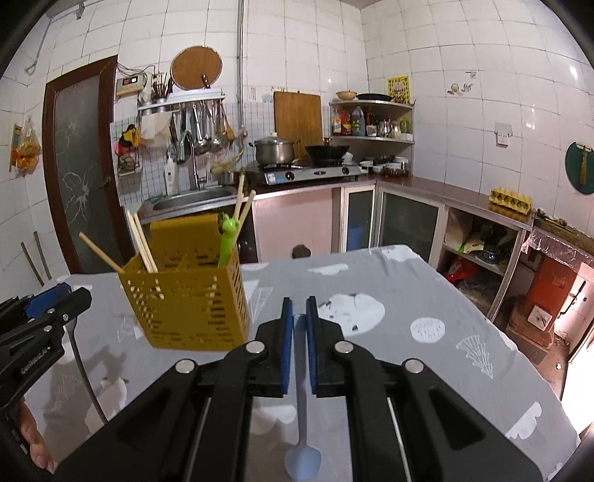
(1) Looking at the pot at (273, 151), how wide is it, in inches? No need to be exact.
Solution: Around 9 in across.
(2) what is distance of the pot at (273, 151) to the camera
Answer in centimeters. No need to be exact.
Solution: It's 128 cm away.
